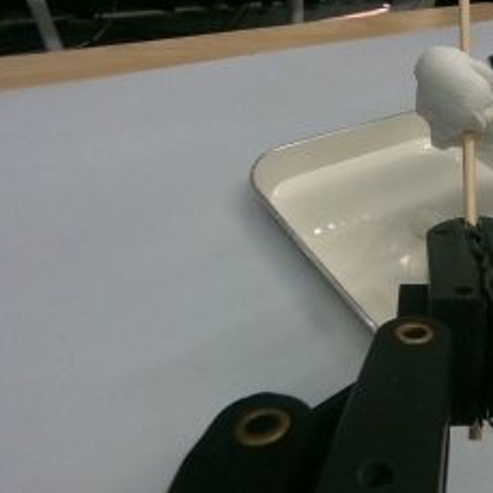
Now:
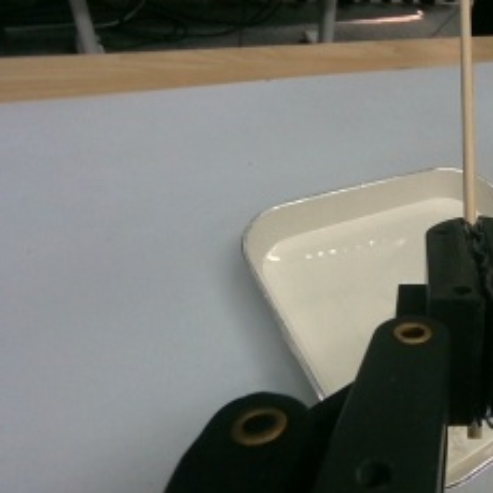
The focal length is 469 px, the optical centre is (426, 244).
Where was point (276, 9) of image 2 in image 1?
[244, 16]
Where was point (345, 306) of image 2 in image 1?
[349, 227]
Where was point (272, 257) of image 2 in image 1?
[283, 192]
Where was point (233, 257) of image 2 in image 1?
[243, 197]
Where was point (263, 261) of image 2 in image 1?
[276, 196]
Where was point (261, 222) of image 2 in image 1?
[265, 162]
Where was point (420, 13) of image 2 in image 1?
[387, 6]
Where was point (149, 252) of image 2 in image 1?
[167, 199]
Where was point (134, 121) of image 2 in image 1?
[134, 97]
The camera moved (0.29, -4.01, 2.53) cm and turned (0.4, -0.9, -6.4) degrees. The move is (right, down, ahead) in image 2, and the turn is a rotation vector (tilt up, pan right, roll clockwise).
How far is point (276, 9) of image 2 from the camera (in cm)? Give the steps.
Match in image 1: (244, 16)
Lens distortion: small
With the camera's turn undone = (244, 16) rotated by (-0.4, 0.9, 6.4) degrees = (279, 3)
Disparity in y = 3 - 9 = -6 px, too small to triangulate
Depth: about 191.4 cm
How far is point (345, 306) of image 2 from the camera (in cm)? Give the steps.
Match in image 1: (349, 227)
Lens distortion: small
With the camera's turn undone = (349, 227) rotated by (-0.4, 0.9, 6.4) degrees = (359, 222)
Disparity in y = 222 - 306 = -84 px
Pixels from centre = 222 - 244 = -22 px
Depth = (focal length * move down - pixels from centre * move ahead) / disparity = (469 * (-4.01) - (-22) * 2.53) / (-84) = (-1880.69 - (-55.66)) / (-84) = -1825.03 / (-84) = 21.7 cm
